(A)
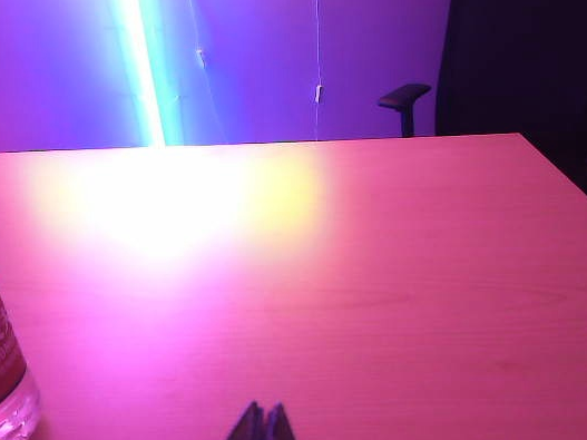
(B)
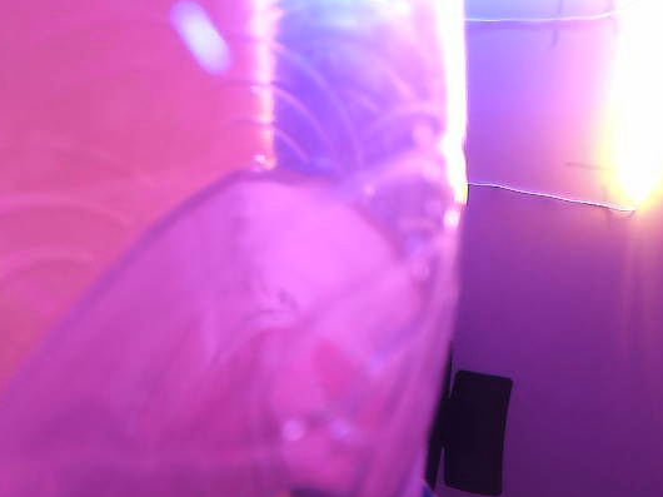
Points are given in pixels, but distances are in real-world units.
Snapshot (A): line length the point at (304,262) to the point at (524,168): 32.5 cm
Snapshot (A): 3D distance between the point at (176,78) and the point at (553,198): 155.6 cm
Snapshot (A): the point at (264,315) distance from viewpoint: 37.8 cm
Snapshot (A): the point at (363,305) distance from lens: 38.1 cm
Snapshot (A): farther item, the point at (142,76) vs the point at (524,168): the point at (142,76)
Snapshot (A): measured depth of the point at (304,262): 44.3 cm
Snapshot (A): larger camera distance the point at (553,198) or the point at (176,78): the point at (176,78)
